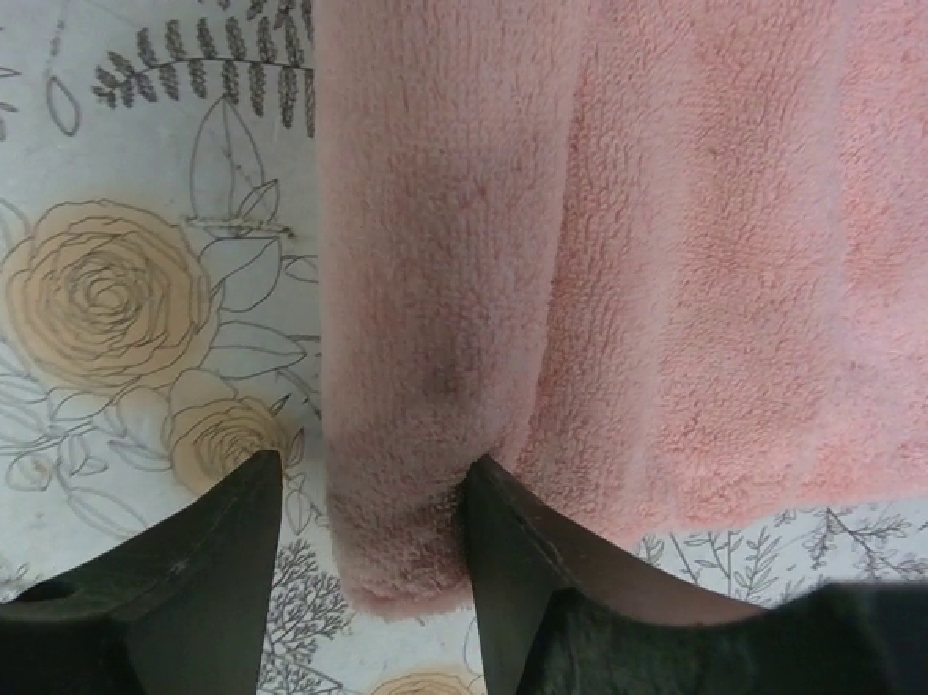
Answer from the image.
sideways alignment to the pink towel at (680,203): 2.4 inches to the right
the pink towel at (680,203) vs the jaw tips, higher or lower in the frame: higher
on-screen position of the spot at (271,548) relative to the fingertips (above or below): below
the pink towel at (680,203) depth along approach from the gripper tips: 1.3 inches
